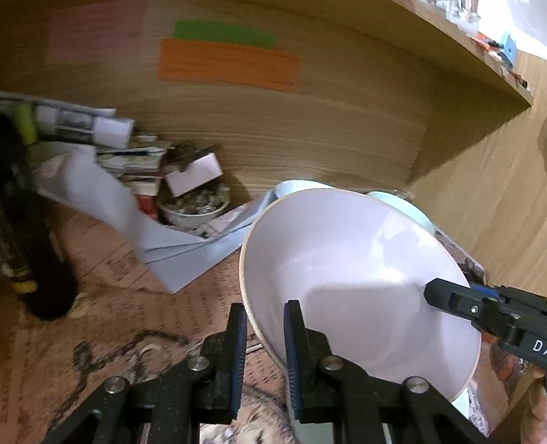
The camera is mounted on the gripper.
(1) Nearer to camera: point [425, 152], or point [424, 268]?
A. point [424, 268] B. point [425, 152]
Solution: A
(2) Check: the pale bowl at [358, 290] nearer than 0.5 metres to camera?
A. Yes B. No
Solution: A
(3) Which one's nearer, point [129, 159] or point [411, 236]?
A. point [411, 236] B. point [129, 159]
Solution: A
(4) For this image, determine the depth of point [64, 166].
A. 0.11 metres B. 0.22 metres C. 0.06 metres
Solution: B
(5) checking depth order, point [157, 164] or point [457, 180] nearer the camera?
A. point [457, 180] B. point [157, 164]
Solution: B
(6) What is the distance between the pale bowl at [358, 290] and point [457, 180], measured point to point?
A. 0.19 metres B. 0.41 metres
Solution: B
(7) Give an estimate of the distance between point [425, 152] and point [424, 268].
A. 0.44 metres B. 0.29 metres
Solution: A
